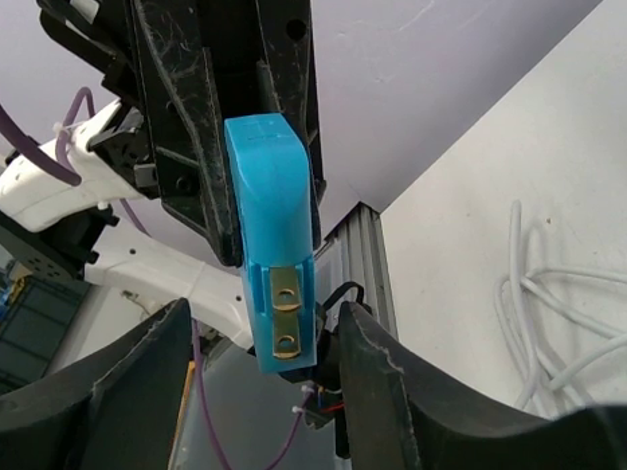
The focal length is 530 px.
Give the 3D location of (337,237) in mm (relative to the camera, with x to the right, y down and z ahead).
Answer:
(40, 4, 908)

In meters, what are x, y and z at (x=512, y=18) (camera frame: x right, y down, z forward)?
(0.258, -0.282, 0.703)

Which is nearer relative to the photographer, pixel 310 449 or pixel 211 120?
pixel 211 120

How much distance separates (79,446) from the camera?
62mm

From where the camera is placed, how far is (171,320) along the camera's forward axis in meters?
0.12

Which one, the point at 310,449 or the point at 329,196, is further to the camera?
the point at 329,196

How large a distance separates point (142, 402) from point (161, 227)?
82.2 centimetres

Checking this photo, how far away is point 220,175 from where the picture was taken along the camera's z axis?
0.16 m

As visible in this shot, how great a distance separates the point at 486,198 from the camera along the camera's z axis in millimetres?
620

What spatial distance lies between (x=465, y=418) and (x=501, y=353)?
17.31 inches

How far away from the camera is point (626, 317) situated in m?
0.40

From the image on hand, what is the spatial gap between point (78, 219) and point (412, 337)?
1.240ft

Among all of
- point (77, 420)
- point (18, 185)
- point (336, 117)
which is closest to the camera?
point (77, 420)

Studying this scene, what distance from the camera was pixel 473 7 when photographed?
0.70 m

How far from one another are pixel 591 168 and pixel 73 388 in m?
0.53

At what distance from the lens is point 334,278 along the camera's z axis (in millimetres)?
824

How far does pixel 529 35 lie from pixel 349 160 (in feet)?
0.98

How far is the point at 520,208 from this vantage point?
554mm

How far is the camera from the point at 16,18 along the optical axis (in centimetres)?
67.9

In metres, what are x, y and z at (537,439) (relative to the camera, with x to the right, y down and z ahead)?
(0.018, 0.016, 0.042)

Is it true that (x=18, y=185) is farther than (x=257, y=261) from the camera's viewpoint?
Yes

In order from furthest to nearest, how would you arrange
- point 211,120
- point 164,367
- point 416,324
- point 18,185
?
point 416,324 > point 18,185 > point 211,120 > point 164,367

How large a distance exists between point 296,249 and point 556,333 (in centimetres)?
38.3
